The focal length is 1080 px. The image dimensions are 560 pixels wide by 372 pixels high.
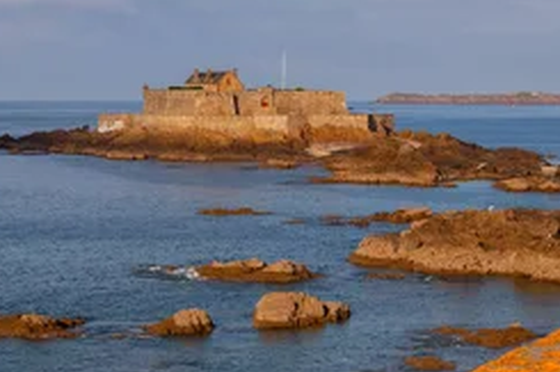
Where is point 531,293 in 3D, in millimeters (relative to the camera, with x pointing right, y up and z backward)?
(11932, -5123, -54569)

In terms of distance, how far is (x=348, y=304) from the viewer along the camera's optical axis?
49877 millimetres

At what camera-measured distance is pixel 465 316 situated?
48.6 m

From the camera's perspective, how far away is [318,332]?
146ft

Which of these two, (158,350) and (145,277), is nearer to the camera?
(158,350)

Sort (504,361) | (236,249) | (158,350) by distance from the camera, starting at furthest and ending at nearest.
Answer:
(236,249), (158,350), (504,361)

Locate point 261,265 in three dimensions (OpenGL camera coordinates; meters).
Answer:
(-1.01, -4.13, -56.74)

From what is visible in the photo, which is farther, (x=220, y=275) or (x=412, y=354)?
(x=220, y=275)

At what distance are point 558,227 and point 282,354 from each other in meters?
37.6

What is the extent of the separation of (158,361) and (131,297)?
12.1 m

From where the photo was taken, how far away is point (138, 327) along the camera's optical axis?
43900 mm

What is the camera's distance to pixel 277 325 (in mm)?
44529

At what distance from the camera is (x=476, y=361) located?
39.7 meters

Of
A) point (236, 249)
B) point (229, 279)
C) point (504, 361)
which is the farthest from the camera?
point (236, 249)

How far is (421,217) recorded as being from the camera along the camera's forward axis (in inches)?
3029

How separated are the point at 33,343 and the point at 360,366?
12161 mm

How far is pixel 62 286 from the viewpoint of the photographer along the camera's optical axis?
5327 centimetres

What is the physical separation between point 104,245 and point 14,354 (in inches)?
1131

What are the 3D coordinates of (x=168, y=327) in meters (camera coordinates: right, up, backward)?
(-4.43, -5.59, -42.86)

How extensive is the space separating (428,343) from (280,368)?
697 cm

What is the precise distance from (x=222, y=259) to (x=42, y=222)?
806 inches

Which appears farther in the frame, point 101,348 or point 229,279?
point 229,279

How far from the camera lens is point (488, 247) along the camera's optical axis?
6102cm
